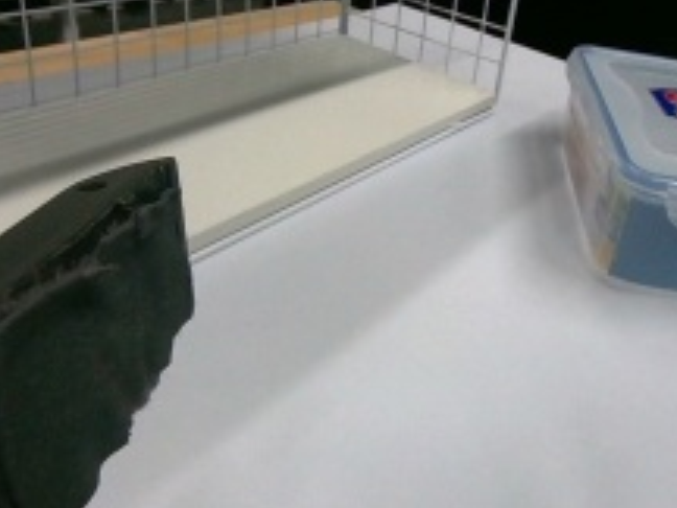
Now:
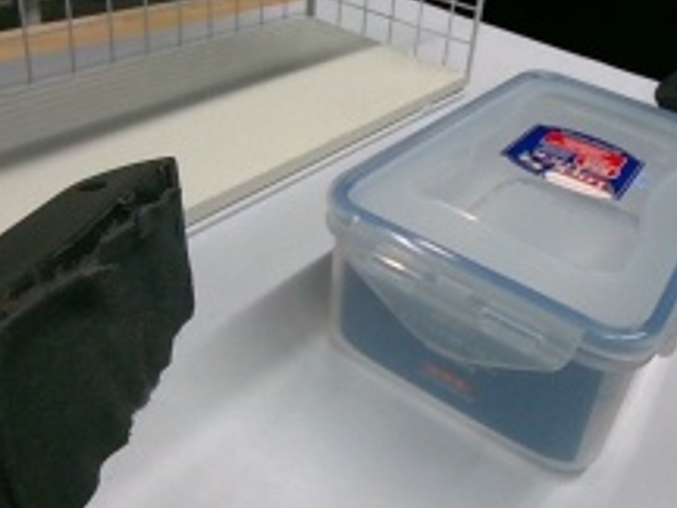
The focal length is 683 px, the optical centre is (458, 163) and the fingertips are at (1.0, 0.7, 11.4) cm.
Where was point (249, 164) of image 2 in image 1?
[275, 182]
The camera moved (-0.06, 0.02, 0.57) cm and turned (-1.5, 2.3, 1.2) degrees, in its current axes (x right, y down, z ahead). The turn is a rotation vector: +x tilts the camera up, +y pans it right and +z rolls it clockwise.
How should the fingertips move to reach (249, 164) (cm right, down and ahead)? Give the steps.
Same point in image 1: (275, 182)
Lens distortion: small
Without the rotation = (275, 182) rotated by (1.5, -2.3, -1.2) degrees = (246, 168)
Parallax in y = 168 − 164 = 4 px, too small to triangulate
Estimated depth ≈ 35.2 cm
Right of the camera = (x − centre x) × depth / focal length = (249 − 458) × 35.2 / 683 = -10.8 cm
Down from the camera = (y − centre y) × depth / focal length = (164 − 163) × 35.2 / 683 = 0.1 cm
Offset = (right, down, depth) − fingertips = (-10.8, 0.1, 35.2) − (1.0, 0.7, 11.4) = (-11.8, -0.6, 23.8) cm
Would closing now pinch that exact spot? no
